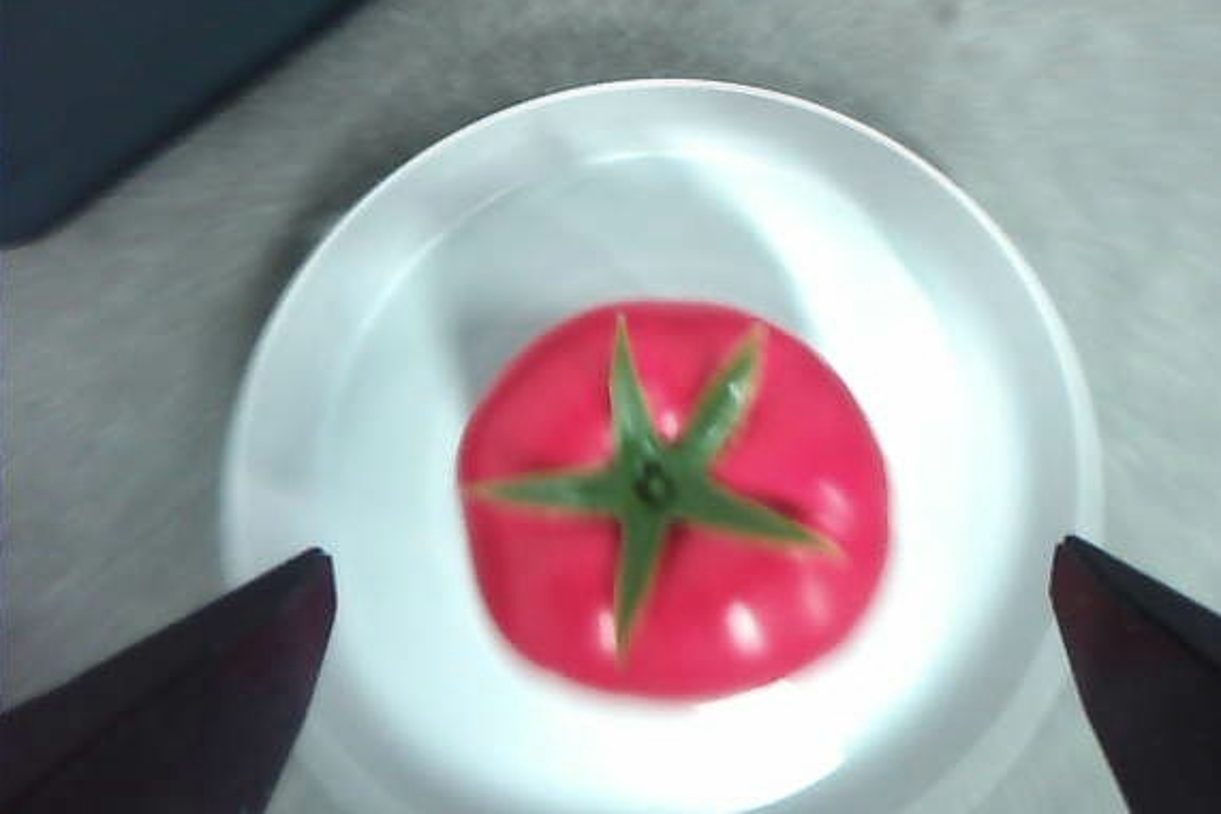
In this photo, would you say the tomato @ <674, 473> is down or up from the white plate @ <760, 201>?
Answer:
Down
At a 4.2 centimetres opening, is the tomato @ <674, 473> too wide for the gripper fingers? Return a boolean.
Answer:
True
